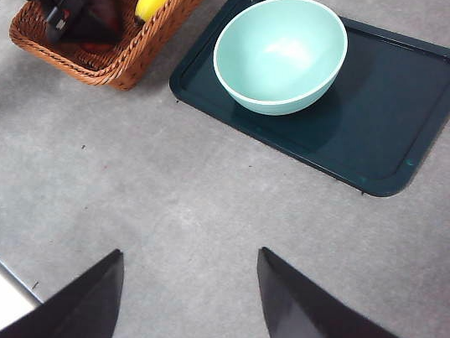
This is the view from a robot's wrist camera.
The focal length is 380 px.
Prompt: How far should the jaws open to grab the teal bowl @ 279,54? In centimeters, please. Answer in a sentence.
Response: The true width of the teal bowl @ 279,54 is 12.0 centimeters.

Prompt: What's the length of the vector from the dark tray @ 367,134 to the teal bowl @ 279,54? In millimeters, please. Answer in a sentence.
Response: The vector from the dark tray @ 367,134 to the teal bowl @ 279,54 has a length of 124 millimeters.

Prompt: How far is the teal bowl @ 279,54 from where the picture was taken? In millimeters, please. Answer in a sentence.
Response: Along the camera's viewing axis, the teal bowl @ 279,54 is 400 millimeters out.

